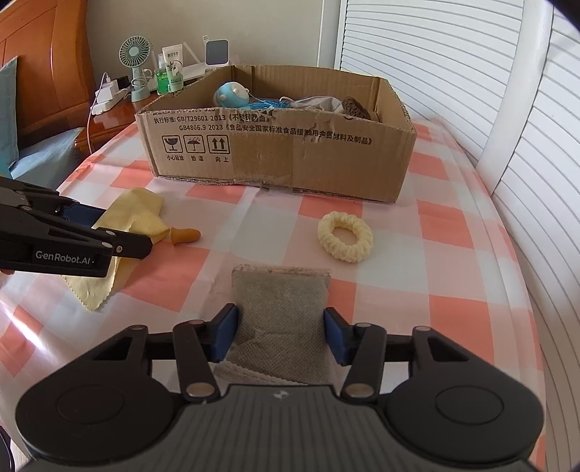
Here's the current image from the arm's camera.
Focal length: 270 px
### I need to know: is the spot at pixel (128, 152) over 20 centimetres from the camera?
yes

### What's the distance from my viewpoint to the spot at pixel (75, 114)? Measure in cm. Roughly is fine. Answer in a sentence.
Judging by eye, the spot at pixel (75, 114) is 57 centimetres from the camera.

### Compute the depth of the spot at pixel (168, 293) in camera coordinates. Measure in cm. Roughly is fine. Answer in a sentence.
The depth of the spot at pixel (168, 293) is 18 centimetres.

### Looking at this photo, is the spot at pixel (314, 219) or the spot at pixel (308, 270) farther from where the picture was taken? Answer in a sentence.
Measured from the camera, the farther of the spot at pixel (314, 219) and the spot at pixel (308, 270) is the spot at pixel (314, 219).

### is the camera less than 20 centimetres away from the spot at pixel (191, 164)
no

